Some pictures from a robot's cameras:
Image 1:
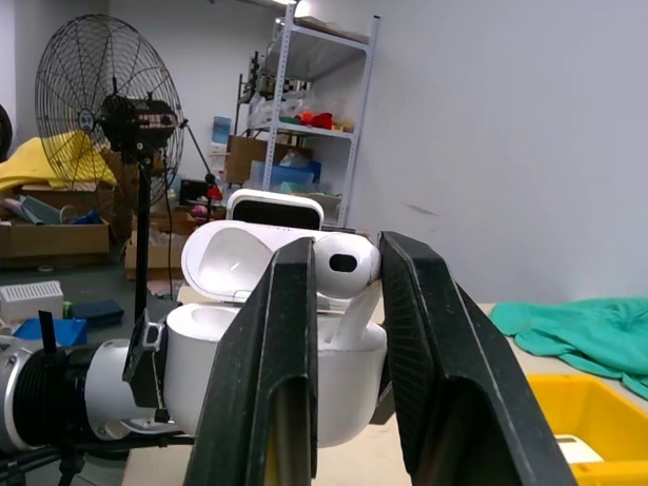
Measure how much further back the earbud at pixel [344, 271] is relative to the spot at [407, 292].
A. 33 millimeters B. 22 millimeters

B.

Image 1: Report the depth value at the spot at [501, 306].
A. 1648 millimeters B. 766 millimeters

B.

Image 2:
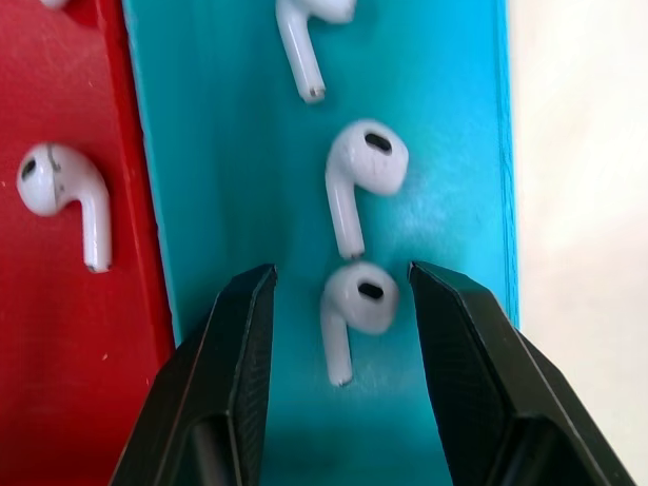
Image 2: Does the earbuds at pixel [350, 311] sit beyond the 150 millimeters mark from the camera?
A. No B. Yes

A.

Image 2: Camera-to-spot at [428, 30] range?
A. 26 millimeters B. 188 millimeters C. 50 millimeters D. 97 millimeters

D.

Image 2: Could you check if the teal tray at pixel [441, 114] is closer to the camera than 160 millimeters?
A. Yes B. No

A.

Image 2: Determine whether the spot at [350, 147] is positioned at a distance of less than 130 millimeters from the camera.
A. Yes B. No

A.

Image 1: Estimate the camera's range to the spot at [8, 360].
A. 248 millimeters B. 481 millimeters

A.

